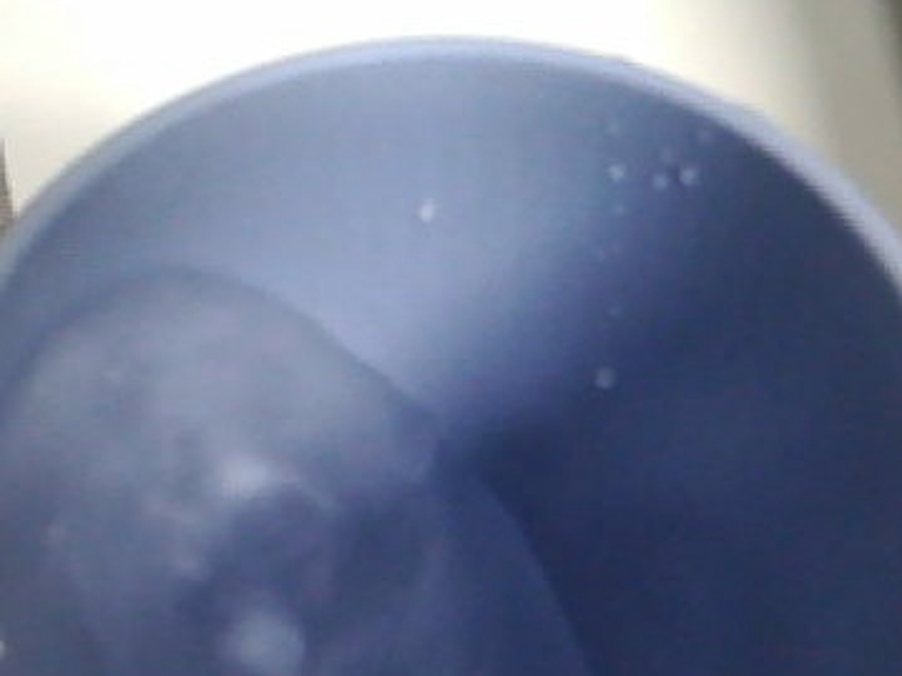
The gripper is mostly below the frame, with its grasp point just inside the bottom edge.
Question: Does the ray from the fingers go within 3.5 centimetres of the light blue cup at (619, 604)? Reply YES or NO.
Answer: YES

